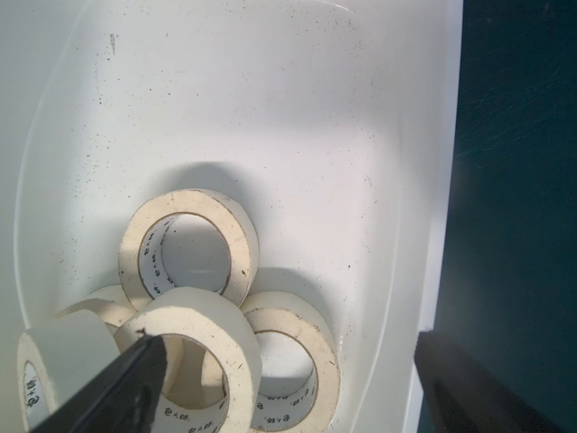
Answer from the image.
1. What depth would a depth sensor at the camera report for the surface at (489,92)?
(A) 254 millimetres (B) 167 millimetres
(A) 254 millimetres
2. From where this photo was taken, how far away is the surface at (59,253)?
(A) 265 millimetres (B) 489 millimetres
(A) 265 millimetres
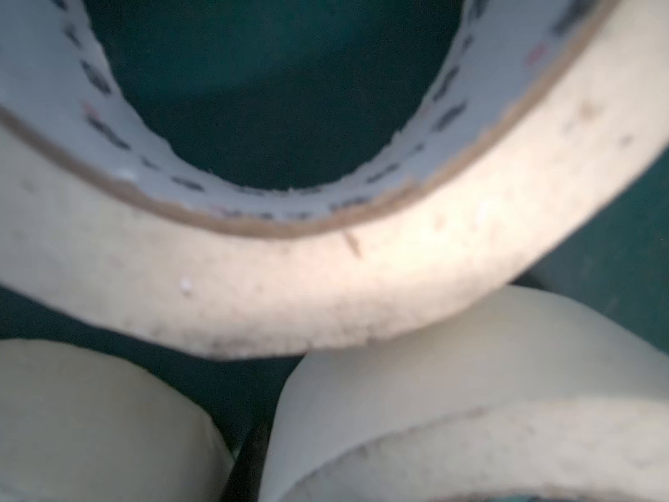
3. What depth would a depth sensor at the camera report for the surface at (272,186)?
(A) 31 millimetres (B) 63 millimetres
(B) 63 millimetres
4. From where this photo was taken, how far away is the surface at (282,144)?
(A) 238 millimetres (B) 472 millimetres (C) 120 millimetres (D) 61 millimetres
(D) 61 millimetres
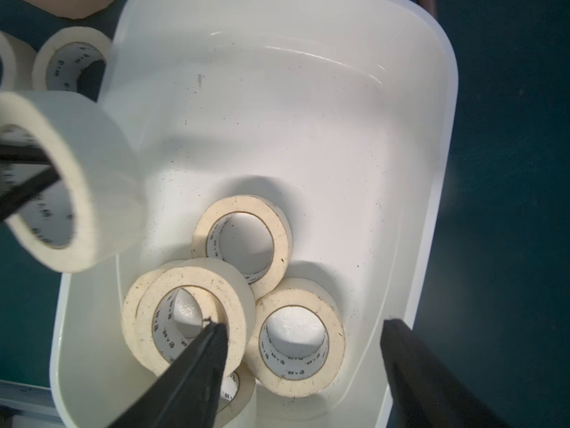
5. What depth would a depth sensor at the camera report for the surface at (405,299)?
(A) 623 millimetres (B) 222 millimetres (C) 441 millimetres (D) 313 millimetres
(B) 222 millimetres
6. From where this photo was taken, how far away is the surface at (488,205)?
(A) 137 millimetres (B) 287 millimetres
(B) 287 millimetres
